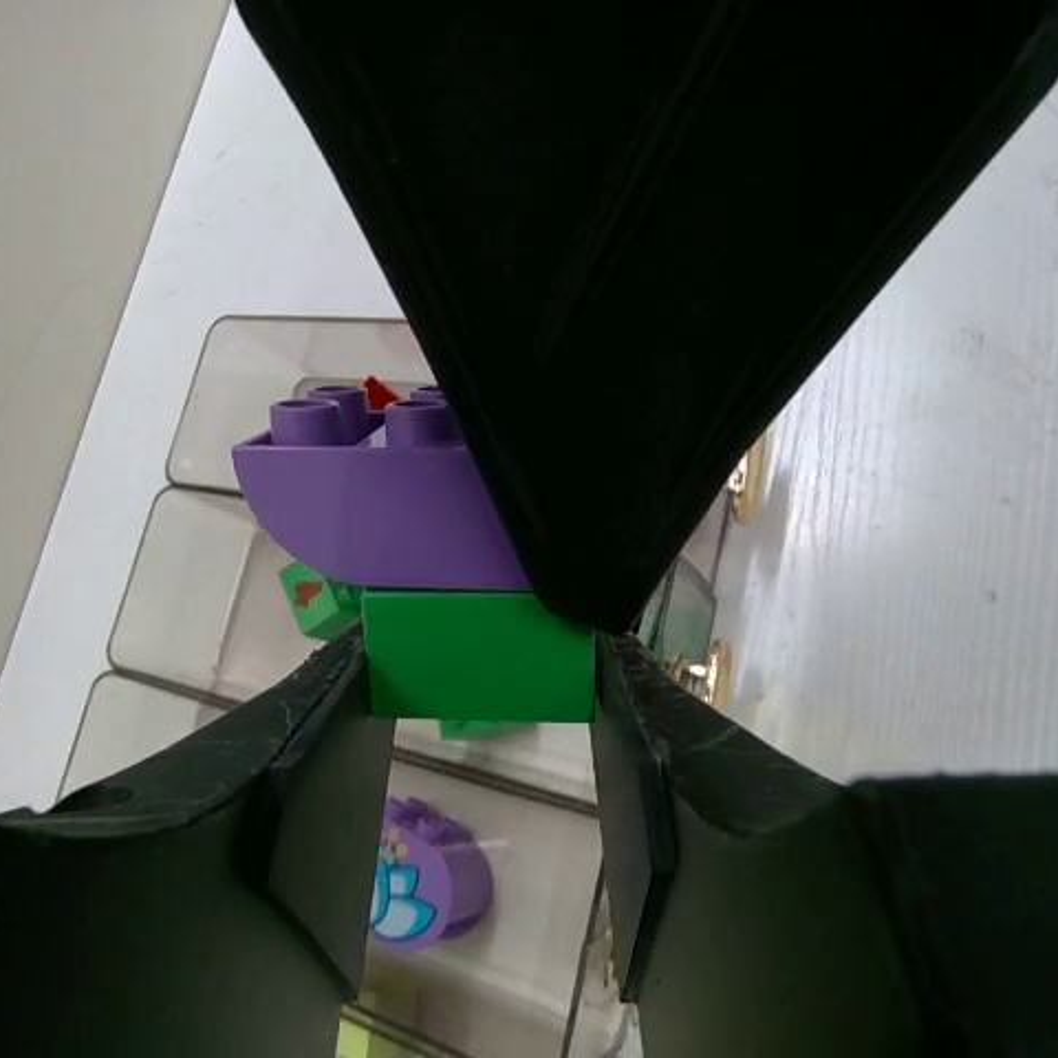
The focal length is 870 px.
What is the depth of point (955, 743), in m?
0.274
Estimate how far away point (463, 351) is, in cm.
8.8
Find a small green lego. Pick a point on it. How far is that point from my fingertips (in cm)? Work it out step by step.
Where the fingertips would meet: pixel (488, 635), depth: about 14.9 cm
Small green lego: pixel (455, 655), depth: about 11.6 cm
Forward = object depth - fingertip depth = 11.6 - 14.9 = -3.3 cm
Right of the fingertips: about -0.3 cm
Down from the fingertips: about -0.1 cm
Straight-line distance = sqrt(forward^2 + right^2 + down^2) = sqrt((-3.3)^2 + (-0.3)^2 + (-0.1)^2) = 3.3 cm
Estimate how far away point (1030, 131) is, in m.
0.316
